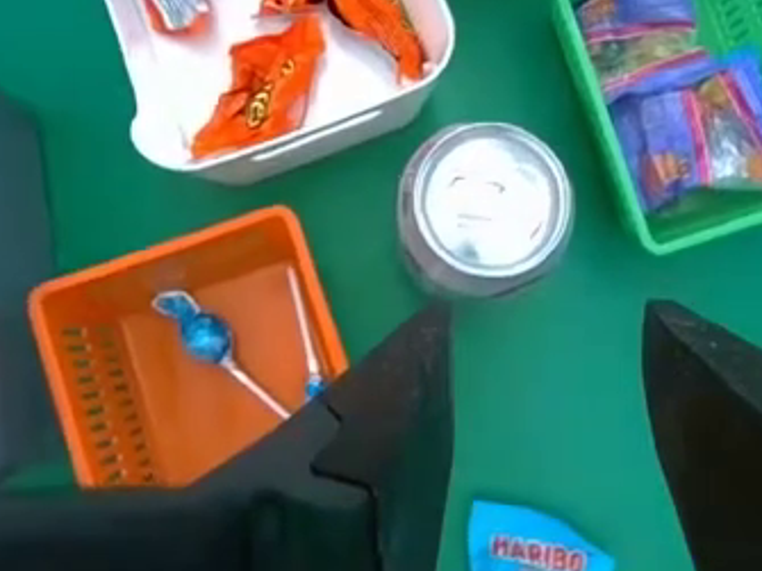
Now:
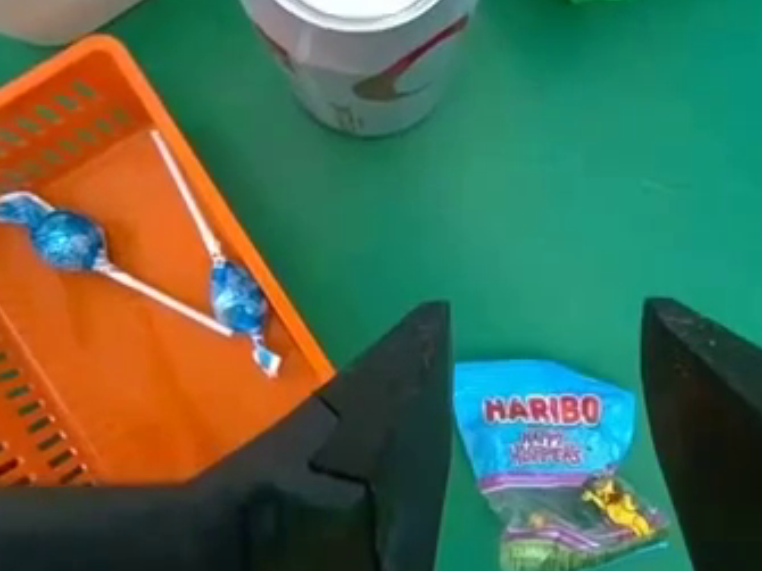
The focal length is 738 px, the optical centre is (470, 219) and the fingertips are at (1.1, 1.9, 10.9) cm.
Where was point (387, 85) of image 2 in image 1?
[482, 298]
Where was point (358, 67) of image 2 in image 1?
[468, 290]
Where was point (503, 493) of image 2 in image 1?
out of view
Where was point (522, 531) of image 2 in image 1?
out of view
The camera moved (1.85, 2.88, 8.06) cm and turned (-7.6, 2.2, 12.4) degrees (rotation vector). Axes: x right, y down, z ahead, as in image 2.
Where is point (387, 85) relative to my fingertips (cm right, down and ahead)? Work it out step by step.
Same point in image 1: (482, 298)
Lens distortion: small
With the camera's turn undone = (482, 298) rotated by (7.6, -2.2, -12.4) degrees = (460, 199)
Parallax in y = 199 − 85 = 114 px
Pixels from centre = 199 − 219 = -20 px
Depth = (focal length × move down − pixels from centre × move ahead) ÷ parallax = (738 × 2.88 − (-20) × 8.06) ÷ 114 = (2125.44 − (-161.2)) ÷ 114 = 2286.64 ÷ 114 = 20.1 cm
Right of the camera = (x − centre x) × depth ÷ focal length = (387 − 470) × 20.1 ÷ 738 = -2.3 cm
Down from the camera = (y − centre y) × depth ÷ focal length = (85 − 219) × 20.1 ÷ 738 = -3.6 cm
Offset = (right, down, depth) − fingertips = (-2.3, -3.6, 20.1) − (1.1, 1.9, 10.9) = (-3.4, -5.5, 9.2) cm
Between the fingers? no
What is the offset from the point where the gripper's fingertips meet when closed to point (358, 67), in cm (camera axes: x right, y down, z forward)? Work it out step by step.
Same point in image 1: (468, 290)
Lens distortion: small
With the camera's turn undone = (468, 290) rotated by (7.6, -2.2, -12.4) degrees = (445, 194)
Parallax in y = 194 − 67 = 127 px
Pixels from centre = 194 − 219 = -25 px
Depth = (focal length × move down − pixels from centre × move ahead) ÷ parallax = (738 × 2.88 − (-25) × 8.06) ÷ 127 = (2125.44 − (-201.5)) ÷ 127 = 2326.94 ÷ 127 = 18.3 cm
Right of the camera = (x − centre x) × depth ÷ focal length = (358 − 470) × 18.3 ÷ 738 = -2.8 cm
Down from the camera = (y − centre y) × depth ÷ focal length = (67 − 219) × 18.3 ÷ 738 = -3.8 cm
Offset = (right, down, depth) − fingertips = (-2.8, -3.8, 18.3) − (1.1, 1.9, 10.9) = (-3.9, -5.7, 7.4) cm
Between the fingers? no
